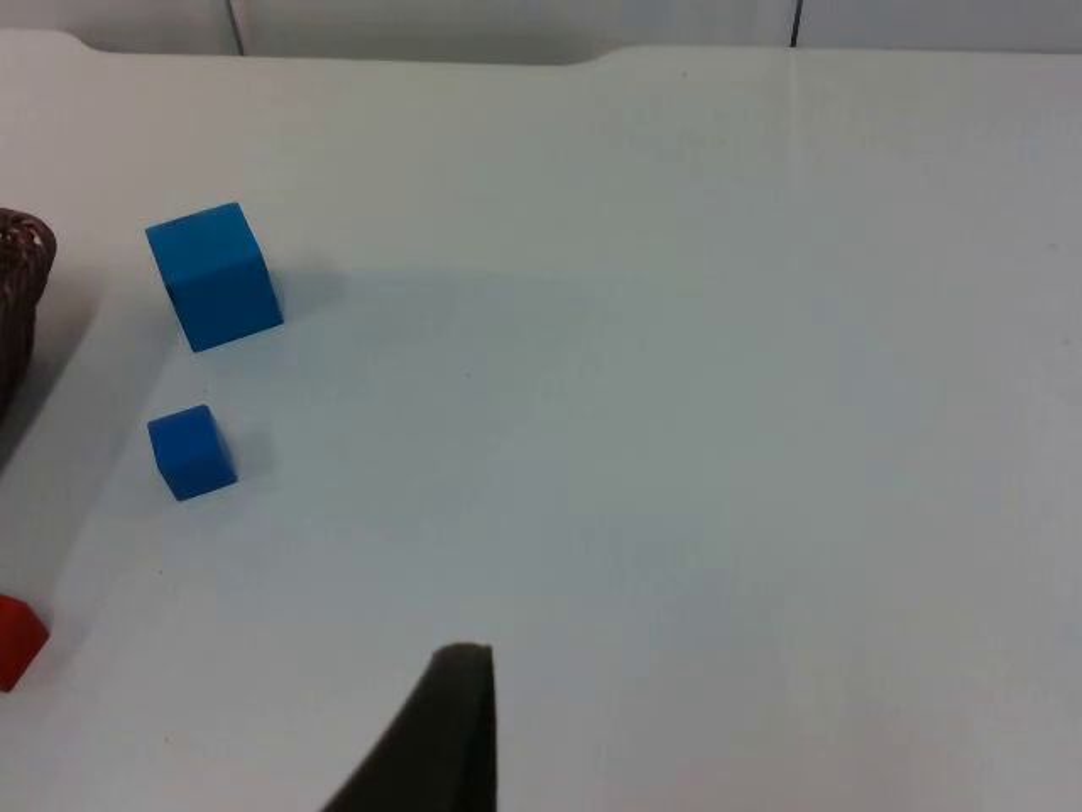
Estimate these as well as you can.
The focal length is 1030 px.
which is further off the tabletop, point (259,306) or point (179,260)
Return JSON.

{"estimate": "point (179,260)"}

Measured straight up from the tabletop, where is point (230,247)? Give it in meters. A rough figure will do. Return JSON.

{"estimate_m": 0.05}

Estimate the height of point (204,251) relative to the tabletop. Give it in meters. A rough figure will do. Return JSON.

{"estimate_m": 0.05}

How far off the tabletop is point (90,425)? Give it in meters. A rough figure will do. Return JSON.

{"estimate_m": 0.00}

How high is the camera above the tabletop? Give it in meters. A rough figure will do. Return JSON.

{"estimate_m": 0.38}

